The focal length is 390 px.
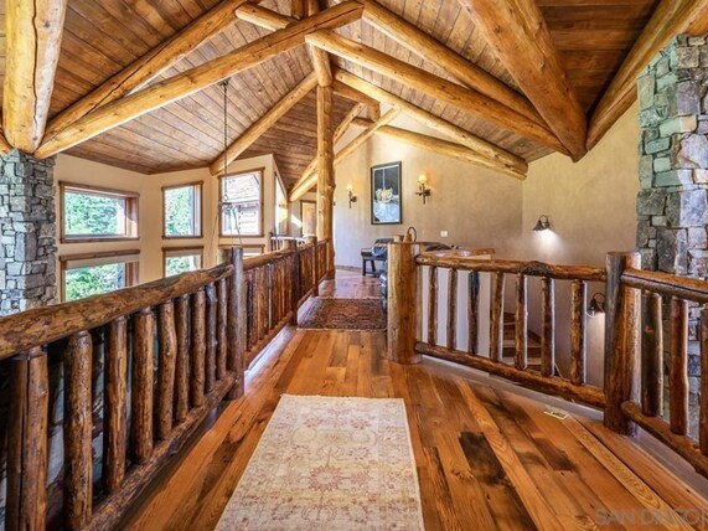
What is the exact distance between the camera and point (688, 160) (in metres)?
2.71

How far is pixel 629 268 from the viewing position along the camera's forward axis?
1992 millimetres

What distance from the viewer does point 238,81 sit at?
6313 mm

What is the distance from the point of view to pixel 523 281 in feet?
7.93

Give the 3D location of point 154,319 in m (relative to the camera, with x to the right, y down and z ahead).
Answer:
(-0.81, 0.22, 1.58)

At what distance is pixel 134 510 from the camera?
1.44 metres

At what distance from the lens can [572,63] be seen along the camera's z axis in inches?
134

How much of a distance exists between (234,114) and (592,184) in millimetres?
5906

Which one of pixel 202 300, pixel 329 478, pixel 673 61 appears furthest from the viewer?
pixel 673 61

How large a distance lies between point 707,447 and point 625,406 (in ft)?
1.54

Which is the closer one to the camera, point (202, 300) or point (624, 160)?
point (202, 300)

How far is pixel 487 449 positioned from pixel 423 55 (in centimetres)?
399

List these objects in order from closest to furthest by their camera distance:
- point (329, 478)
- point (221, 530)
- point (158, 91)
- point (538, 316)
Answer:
point (221, 530) < point (329, 478) < point (158, 91) < point (538, 316)

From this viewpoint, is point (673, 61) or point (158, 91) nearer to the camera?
point (673, 61)

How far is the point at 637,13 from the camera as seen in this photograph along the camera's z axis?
9.47 feet

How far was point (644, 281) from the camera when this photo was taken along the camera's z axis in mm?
1833

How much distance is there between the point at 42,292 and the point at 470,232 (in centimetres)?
697

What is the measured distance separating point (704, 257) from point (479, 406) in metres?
2.00

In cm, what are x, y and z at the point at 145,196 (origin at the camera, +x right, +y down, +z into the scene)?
(-437, -144, 819)

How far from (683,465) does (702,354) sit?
586 millimetres

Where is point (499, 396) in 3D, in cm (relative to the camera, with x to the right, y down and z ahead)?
(91, 82, 242)

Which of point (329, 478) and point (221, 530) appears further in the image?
point (329, 478)

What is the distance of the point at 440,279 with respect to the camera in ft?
13.4
